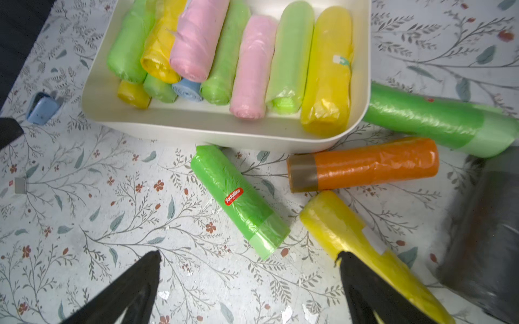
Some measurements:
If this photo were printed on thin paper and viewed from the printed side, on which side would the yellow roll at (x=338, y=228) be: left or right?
Right
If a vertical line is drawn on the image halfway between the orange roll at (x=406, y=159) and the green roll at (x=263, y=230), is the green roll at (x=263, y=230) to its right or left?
Left
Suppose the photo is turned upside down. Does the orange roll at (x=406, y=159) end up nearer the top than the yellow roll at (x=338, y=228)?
No
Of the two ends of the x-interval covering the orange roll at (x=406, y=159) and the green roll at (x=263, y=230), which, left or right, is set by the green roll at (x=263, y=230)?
Left
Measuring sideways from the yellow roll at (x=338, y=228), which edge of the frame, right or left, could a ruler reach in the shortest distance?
Right
